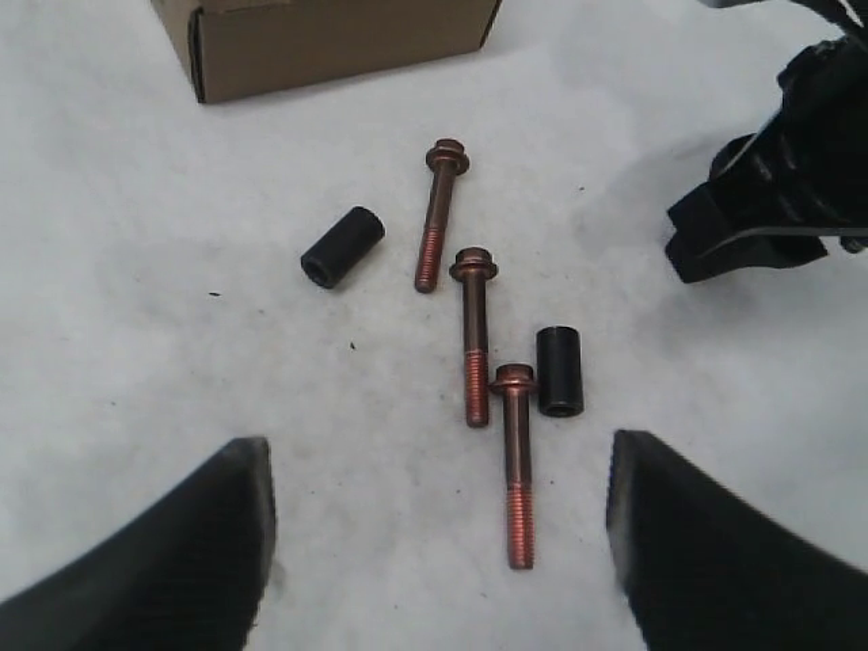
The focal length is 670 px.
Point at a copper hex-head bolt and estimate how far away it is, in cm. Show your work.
Location: (513, 383)
Edge pixels: (514, 364), (514, 568)
Apparent size = 568 - 364 = 204 px
Real size ≈ 7.3 cm
Depth = focal length · real size / apparent size = 670 · 7.3 / 204 = 24.0 cm
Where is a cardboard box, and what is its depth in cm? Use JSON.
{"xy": [242, 48], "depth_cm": 26.9}
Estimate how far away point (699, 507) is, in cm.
8.8
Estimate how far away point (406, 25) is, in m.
0.302
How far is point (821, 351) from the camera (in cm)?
32.1
